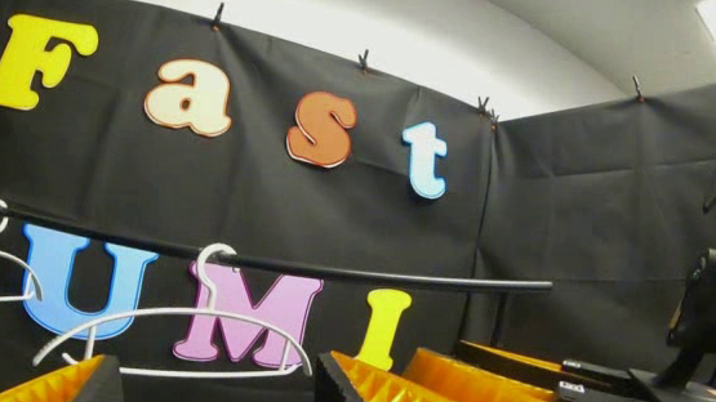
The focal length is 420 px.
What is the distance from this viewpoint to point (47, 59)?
2.659 ft

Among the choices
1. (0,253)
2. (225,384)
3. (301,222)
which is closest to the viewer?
(0,253)

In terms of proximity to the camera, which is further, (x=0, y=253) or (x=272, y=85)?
(x=272, y=85)

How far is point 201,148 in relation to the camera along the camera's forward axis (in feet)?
3.226

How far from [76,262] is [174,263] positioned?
0.234 metres

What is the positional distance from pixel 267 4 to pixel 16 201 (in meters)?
1.476

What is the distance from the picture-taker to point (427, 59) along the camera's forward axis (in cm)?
194.2

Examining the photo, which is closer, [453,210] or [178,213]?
[178,213]

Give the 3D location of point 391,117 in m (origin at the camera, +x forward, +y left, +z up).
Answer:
(1.252, -0.112, 0.282)

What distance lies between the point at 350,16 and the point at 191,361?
70.29 inches

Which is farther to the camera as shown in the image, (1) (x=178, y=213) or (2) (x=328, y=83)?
(2) (x=328, y=83)

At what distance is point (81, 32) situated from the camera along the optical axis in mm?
877

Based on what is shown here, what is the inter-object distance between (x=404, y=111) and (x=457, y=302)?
0.658 m

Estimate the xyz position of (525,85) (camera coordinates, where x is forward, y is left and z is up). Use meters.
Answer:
(1.932, -0.900, 0.617)

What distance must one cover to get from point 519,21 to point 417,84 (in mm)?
1306

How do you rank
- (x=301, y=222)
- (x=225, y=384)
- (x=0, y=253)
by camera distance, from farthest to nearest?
(x=301, y=222) > (x=225, y=384) > (x=0, y=253)

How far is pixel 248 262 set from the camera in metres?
0.464

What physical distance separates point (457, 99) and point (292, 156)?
2.145 feet

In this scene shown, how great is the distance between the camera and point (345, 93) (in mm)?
1213

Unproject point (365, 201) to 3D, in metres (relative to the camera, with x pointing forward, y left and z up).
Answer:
(1.156, -0.023, -0.003)

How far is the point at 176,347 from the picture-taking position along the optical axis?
0.847m

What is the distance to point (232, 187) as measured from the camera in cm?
100.1

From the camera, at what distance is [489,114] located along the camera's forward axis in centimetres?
138.8
